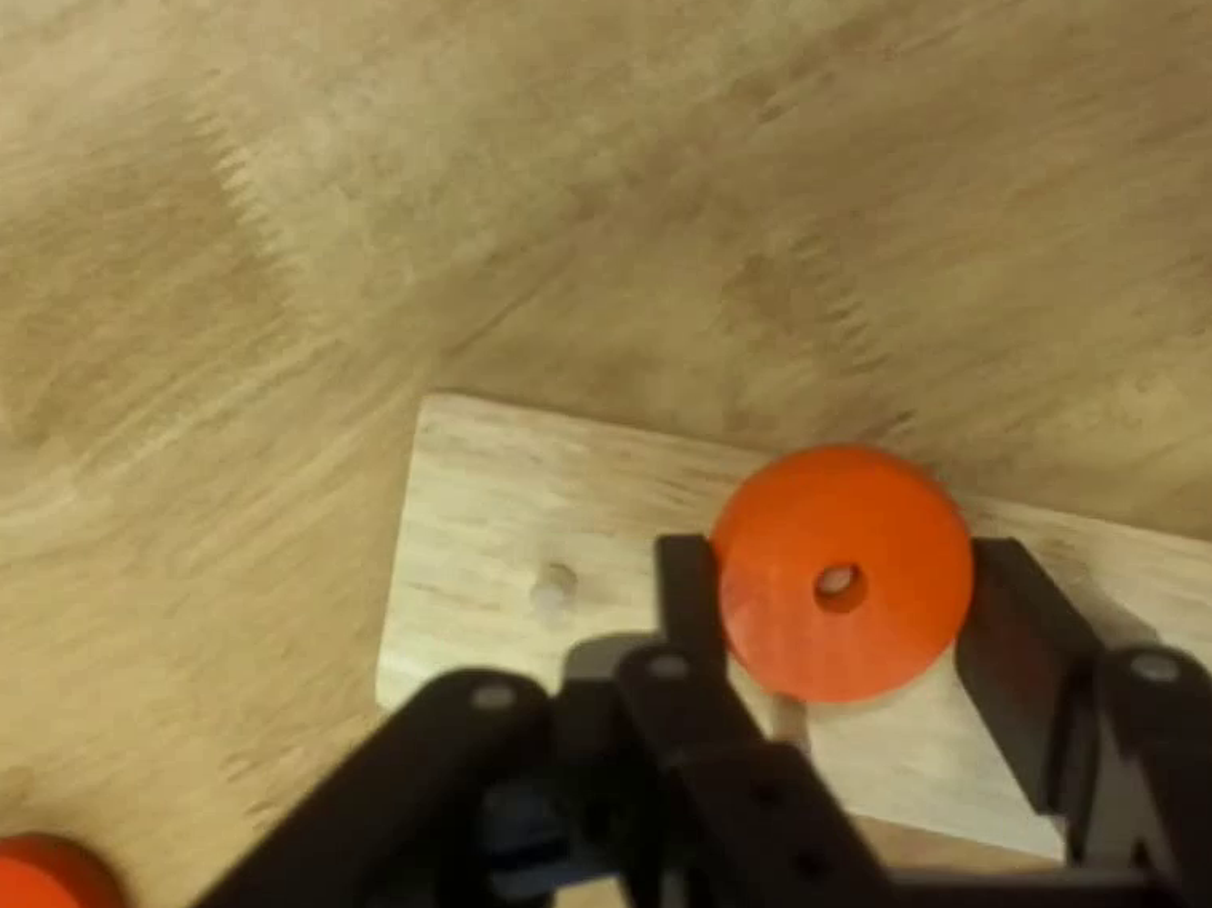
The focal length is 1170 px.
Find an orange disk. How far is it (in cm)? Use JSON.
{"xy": [842, 497], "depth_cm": 15.8}
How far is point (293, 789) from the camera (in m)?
0.208
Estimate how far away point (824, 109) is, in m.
0.188
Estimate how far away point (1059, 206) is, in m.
0.186
